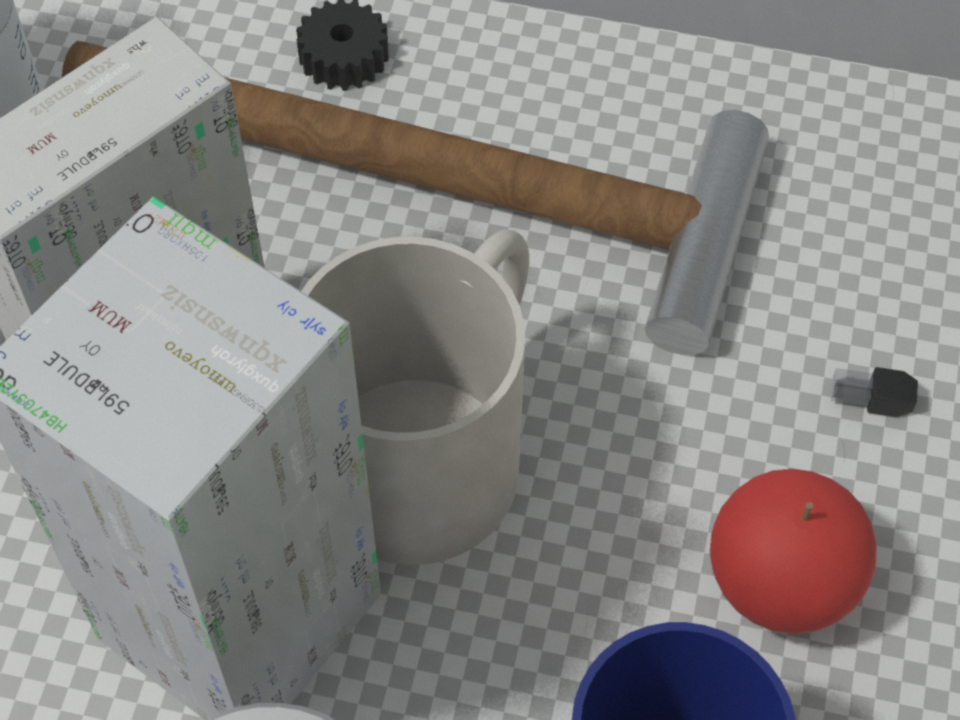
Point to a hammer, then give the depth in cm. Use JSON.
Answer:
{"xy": [542, 188], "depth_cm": 74.0}

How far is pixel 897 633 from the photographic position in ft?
2.179

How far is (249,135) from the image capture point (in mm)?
765

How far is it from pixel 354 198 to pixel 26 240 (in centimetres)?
23.1

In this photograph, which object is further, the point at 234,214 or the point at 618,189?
the point at 618,189

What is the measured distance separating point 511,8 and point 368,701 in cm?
34.0

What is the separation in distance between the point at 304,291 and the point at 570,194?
6.33 inches

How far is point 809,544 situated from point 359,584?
0.162 m

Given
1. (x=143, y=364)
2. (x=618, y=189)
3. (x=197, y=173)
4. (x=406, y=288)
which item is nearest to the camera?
(x=143, y=364)

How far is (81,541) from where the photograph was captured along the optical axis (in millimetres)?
556

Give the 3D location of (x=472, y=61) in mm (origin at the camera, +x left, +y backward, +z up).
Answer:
(3, -805, 136)

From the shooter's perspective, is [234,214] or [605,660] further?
[234,214]

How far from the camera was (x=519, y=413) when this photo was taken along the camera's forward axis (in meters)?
0.639

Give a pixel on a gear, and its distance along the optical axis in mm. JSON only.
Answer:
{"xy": [342, 44], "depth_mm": 789}

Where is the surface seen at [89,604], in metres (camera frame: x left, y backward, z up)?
(0.138, -0.622, -0.086)

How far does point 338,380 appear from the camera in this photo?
519 mm

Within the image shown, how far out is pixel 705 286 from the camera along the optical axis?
0.713m

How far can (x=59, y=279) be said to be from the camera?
58.0 centimetres

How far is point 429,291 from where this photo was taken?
65.7 centimetres
